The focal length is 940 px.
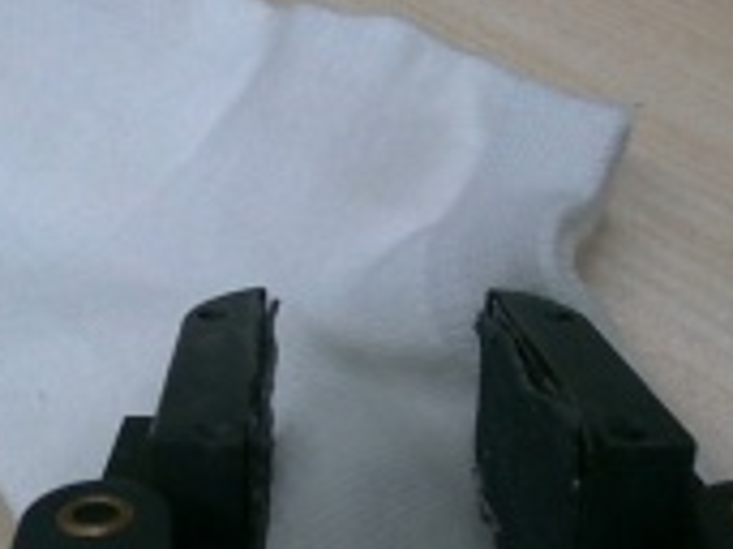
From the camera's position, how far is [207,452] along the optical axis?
67 millimetres

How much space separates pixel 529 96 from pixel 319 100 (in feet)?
0.09

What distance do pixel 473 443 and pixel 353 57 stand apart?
0.194 ft

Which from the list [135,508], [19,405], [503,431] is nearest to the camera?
[135,508]

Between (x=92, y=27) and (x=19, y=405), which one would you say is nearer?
(x=19, y=405)

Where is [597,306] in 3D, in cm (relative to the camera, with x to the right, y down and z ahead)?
(2.9, 0.4, 12.0)

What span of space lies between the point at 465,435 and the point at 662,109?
0.07 m

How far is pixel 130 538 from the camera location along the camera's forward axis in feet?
0.20

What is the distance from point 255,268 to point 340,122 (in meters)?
0.02

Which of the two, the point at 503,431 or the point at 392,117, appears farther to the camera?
the point at 392,117

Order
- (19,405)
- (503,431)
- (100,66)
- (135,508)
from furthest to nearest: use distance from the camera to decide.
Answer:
(100,66)
(19,405)
(503,431)
(135,508)

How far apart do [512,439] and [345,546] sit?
0.069ft

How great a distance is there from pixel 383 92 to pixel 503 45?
0.03m

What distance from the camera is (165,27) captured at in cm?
14.8

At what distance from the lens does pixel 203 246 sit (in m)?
0.12

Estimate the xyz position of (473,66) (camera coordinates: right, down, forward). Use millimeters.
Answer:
(14, -27, 123)

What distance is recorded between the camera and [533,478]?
0.08 metres

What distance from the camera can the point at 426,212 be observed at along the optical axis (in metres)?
0.11

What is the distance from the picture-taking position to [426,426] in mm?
98

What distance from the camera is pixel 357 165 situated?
120 mm

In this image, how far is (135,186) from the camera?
0.13 metres

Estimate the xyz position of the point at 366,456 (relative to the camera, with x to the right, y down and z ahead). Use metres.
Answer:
(0.000, 0.019, 0.096)
